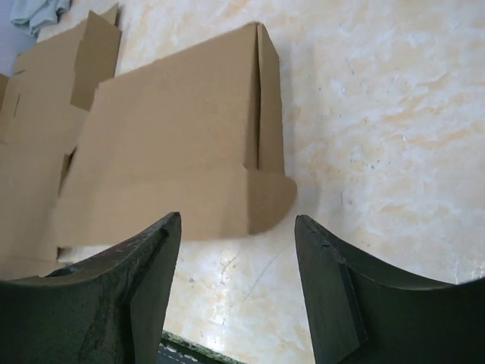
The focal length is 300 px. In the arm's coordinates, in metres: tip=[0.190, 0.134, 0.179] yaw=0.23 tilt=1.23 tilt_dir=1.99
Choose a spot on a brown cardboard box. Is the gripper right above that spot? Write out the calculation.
Brown cardboard box: at (183, 136)
Spot straight below the gripper: (317, 252)
Gap right in the picture ≈ -0.109 m
Gap up in the picture ≈ 0.114 m
Picture right, in the arm's axes = (cos(yaw), sin(yaw)) = (cos(0.23), sin(0.23)) = (0.974, 0.228)
Picture up, in the arm's axes = (-sin(yaw), cos(yaw)) = (-0.228, 0.974)
Move = gap right * picture right + gap up * picture up = -0.109 * (0.974, 0.228) + 0.114 * (-0.228, 0.974) = (-0.132, 0.086) m
Target = tip + move = (0.190, 0.134) + (-0.132, 0.086) = (0.058, 0.220) m
Length of the move = sqrt((-0.132)^2 + 0.086^2) = 0.158 m
Lined up (within 0.02 m)? 0.158 >= 0.02, so no
